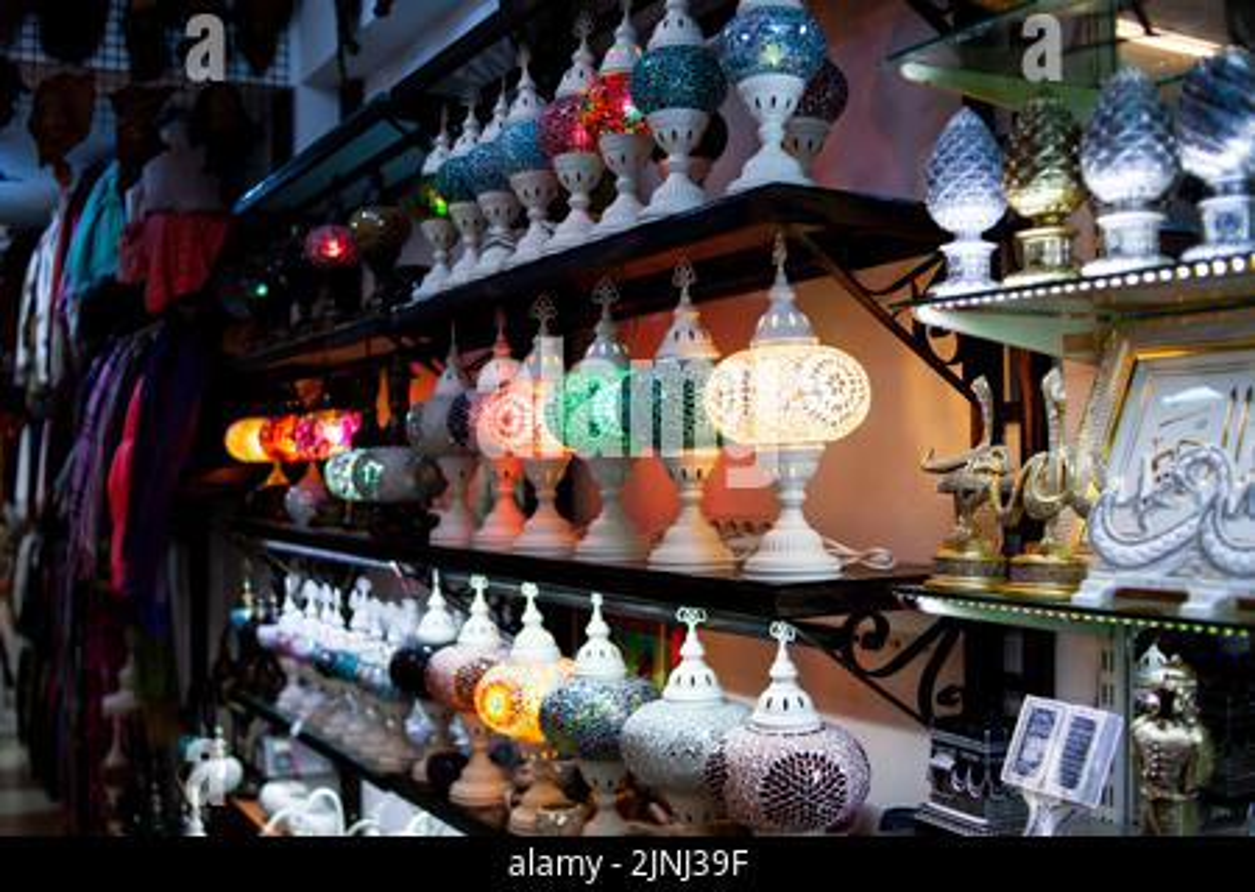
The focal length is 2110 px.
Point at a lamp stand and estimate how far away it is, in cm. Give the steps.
Location: (793, 528)
Endpoints: (787, 581), (801, 447)
Size in pixels = √((801 − 787)² + (581 − 447)²) = 135 px
Physical size ≈ 15.0 cm
Distance from the camera = focal length × physical size ÷ size in pixels = 2110 × 15.0 ÷ 135 = 234.4 cm
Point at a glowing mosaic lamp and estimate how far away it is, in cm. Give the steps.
Location: (787, 422)
Endpoints: (782, 235), (793, 581)
Size in pixels = √((793 − 782)² + (581 − 235)²) = 346 px
Physical size ≈ 38.5 cm
Distance from the camera = focal length × physical size ÷ size in pixels = 2110 × 38.5 ÷ 346 = 234.8 cm
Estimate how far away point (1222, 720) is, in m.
2.038
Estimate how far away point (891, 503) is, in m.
2.564
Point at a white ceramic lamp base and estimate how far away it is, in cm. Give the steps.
Location: (771, 132)
Endpoints: (768, 182), (773, 76)
Size in pixels = √((773 − 768)² + (182 − 76)²) = 106 px
Physical size ≈ 11.8 cm
Distance from the camera = focal length × physical size ÷ size in pixels = 2110 × 11.8 ÷ 106 = 234.9 cm
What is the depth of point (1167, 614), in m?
1.897
